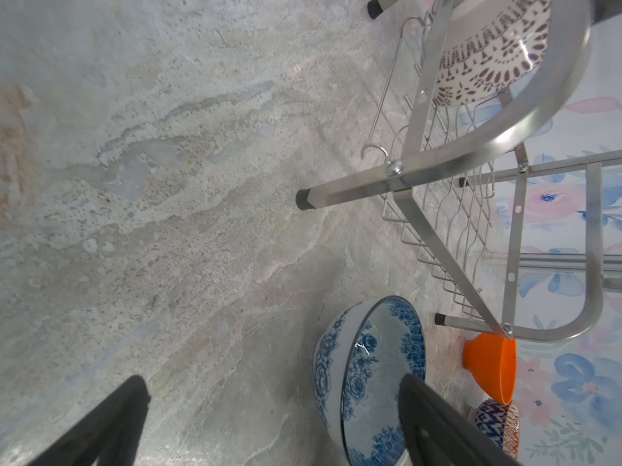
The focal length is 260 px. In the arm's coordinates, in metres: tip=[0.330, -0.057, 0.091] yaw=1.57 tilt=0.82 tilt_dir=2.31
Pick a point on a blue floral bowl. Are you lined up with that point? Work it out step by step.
Blue floral bowl: at (371, 343)
Going straight down, the gripper lands at: (192, 332)
Gap right in the picture ≈ 0.154 m
Gap up in the picture ≈ -0.032 m
Picture right, in the arm's axes = (cos(yaw), sin(yaw)) = (cos(1.57), sin(1.57)) = (0.001, 1.000)
Picture up, in the arm's axes = (-sin(yaw), cos(yaw)) = (-1.000, 0.001)
Move = gap right × picture right + gap up × picture up = 0.154 × (0.001, 1.000) + (-0.032) × (-1.000, 0.001) = (0.032, 0.154) m
New position = tip + move = (0.330, -0.057) + (0.032, 0.154) = (0.362, 0.097) m
Distance to move = √(0.032² + 0.154²) = 0.157 m
Lined up (within 0.02 m)? 0.157 ≥ 0.02, so no
